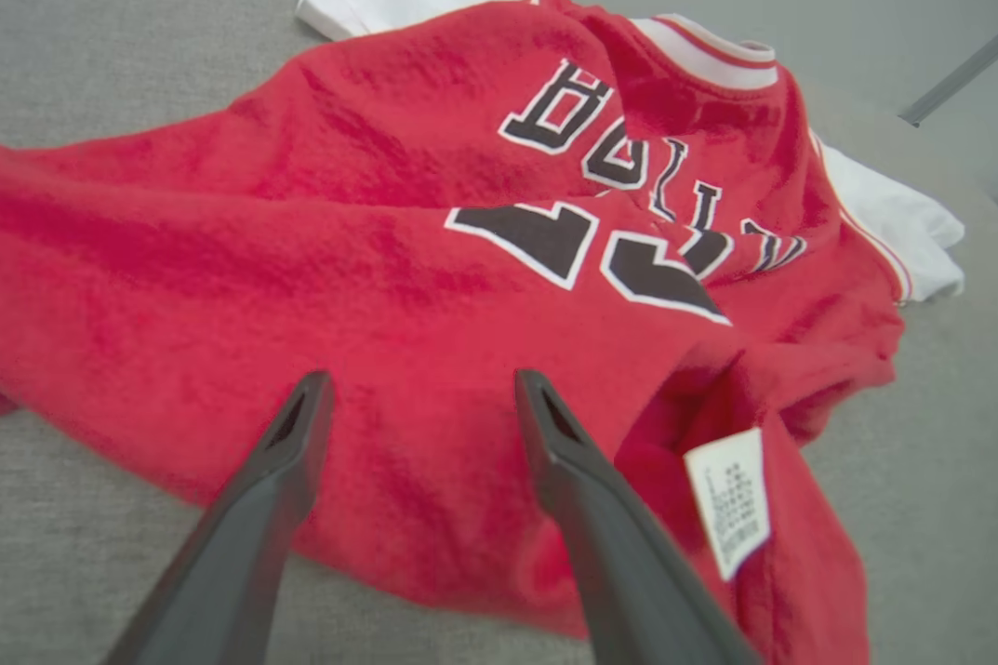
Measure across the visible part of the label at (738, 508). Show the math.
Physical size ≈ 2.8 cm
Edge pixels: (720, 439), (751, 553)
Apparent size = √((751 − 720)² + (553 − 439)²) = 118 px
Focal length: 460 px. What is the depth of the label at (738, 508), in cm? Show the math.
Distance from the camera = focal length × physical size ÷ apparent size = 460 × 2.8 ÷ 118 = 10.9 cm
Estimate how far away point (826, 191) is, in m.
0.227
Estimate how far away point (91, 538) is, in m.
0.101
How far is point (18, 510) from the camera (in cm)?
9.8
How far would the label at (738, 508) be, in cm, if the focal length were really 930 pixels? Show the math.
Distance from the camera = focal length × physical size ÷ apparent size = 930 × 2.8 ÷ 118 = 22.1 cm
